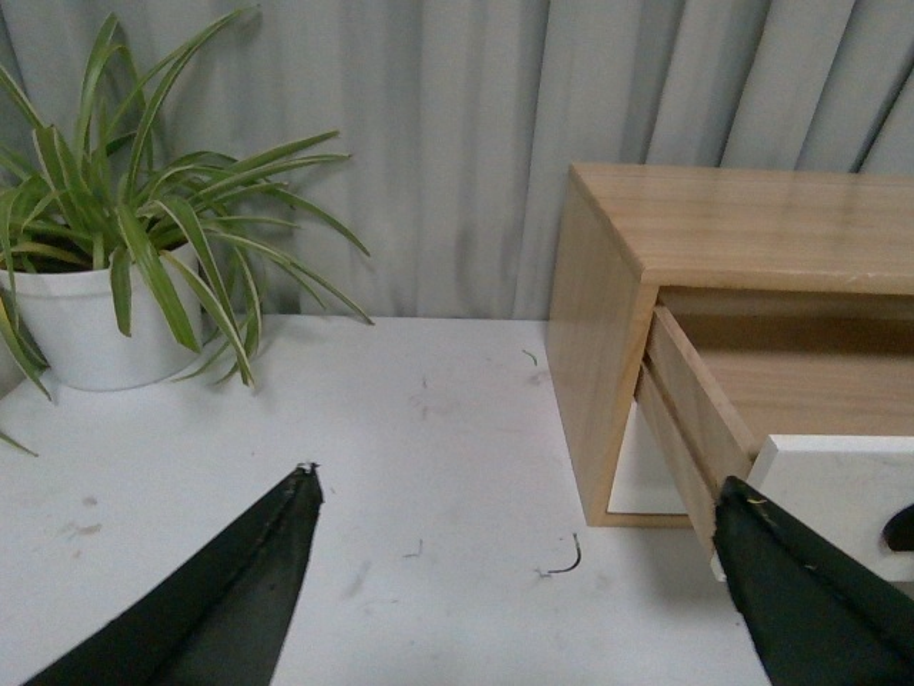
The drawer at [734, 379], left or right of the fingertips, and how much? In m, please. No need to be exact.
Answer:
Right: 0.17m
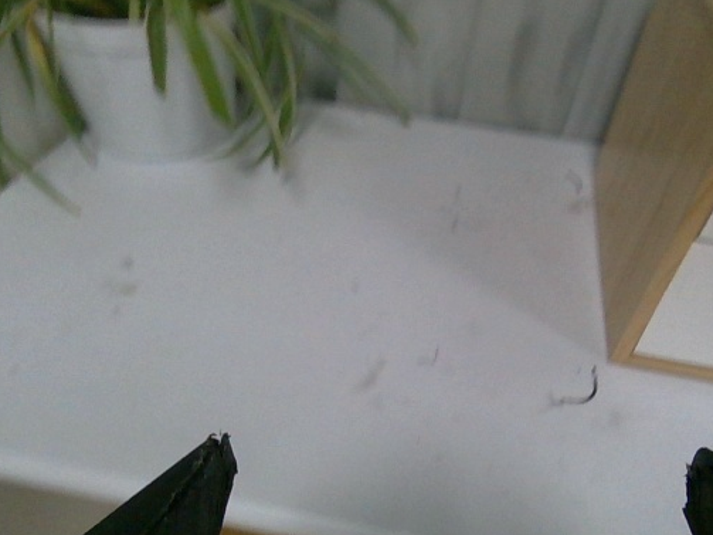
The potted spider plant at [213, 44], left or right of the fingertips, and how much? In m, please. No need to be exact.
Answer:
Left: 0.16m
